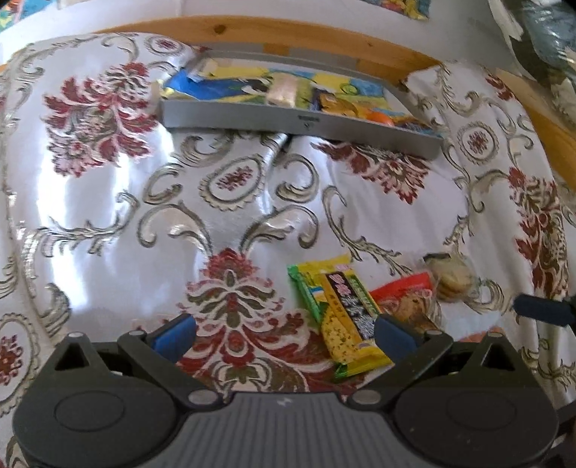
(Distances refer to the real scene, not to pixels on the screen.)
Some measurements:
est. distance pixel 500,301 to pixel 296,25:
0.530 meters
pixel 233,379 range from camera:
0.160 meters
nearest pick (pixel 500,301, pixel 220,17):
pixel 500,301
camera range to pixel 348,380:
0.159 meters
